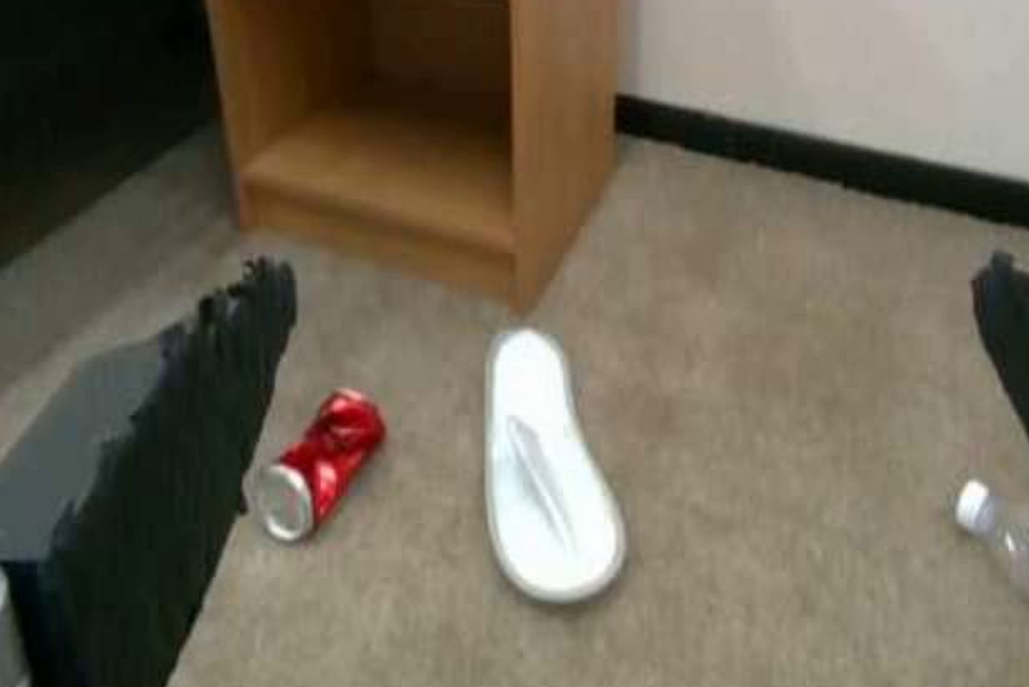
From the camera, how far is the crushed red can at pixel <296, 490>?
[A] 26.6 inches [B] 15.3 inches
A
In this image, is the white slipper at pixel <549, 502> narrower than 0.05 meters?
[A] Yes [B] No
B
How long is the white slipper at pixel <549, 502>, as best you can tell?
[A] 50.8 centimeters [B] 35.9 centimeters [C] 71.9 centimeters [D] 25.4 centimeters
D
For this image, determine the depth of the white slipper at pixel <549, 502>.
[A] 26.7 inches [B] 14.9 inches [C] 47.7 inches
A
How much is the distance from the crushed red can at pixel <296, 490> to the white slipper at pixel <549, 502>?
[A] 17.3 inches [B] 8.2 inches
B
